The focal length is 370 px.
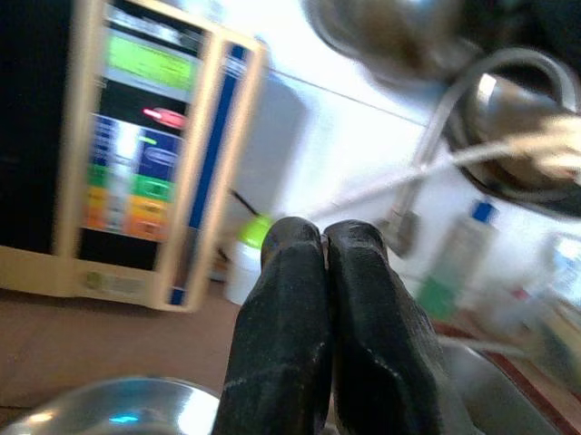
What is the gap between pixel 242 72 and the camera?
0.292m

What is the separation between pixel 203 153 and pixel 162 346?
0.623 feet

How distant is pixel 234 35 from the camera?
0.282 metres

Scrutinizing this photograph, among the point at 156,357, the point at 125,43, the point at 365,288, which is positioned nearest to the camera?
the point at 365,288

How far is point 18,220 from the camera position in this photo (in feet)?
0.982

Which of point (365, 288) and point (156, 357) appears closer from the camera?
point (365, 288)

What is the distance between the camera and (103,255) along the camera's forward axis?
325 mm

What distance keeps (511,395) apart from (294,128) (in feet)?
1.581

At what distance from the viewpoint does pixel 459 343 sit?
0.553m

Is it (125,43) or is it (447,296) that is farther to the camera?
(447,296)

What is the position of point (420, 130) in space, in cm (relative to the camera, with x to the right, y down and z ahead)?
(18.3, -12.4, 51.8)

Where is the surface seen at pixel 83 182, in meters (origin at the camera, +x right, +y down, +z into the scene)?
(-0.173, -0.029, 0.298)

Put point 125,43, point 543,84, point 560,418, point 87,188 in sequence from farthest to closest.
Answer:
1. point 560,418
2. point 543,84
3. point 87,188
4. point 125,43

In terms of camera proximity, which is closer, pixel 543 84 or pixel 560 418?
pixel 543 84

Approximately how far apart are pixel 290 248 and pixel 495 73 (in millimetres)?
477

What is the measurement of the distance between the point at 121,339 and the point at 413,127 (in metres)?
0.448

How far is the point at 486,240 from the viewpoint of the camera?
1.835ft

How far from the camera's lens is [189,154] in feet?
1.010

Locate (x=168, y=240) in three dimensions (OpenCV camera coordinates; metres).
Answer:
(-0.115, 0.022, 0.333)

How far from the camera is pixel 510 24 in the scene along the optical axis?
42.5 centimetres

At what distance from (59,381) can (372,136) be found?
446 millimetres

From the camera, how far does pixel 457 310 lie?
63.9cm

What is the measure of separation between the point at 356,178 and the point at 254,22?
0.805 feet
